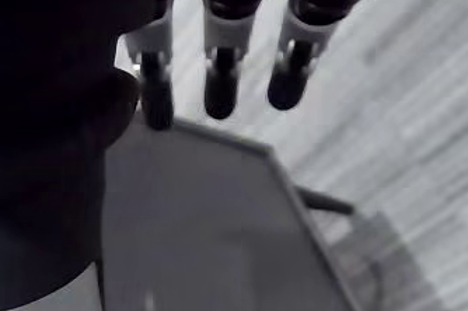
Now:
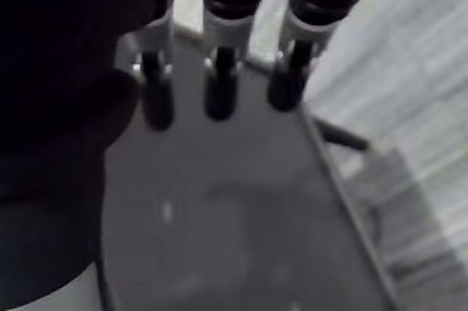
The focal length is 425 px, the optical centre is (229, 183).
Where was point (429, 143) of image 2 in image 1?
[413, 206]
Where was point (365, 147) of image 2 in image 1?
[350, 211]
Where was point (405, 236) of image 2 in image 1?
[398, 298]
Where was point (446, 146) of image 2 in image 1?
[430, 208]
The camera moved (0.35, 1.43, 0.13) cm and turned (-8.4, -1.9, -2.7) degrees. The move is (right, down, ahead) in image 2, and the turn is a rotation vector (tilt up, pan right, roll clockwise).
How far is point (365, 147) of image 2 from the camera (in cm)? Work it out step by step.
Match in image 1: (350, 211)
Lens distortion: small
Without the rotation = (350, 211) rotated by (8.4, 1.9, 2.7) degrees = (365, 155)
Disparity in y = 155 - 147 = 8 px, too small to triangulate
Depth ≈ 73.2 cm
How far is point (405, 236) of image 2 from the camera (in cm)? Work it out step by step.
Match in image 1: (398, 298)
Lens distortion: small
Without the rotation = (398, 298) rotated by (8.4, 1.9, 2.7) degrees = (405, 242)
Disparity in y = 242 - 236 = 6 px, too small to triangulate
Depth ≈ 68.1 cm
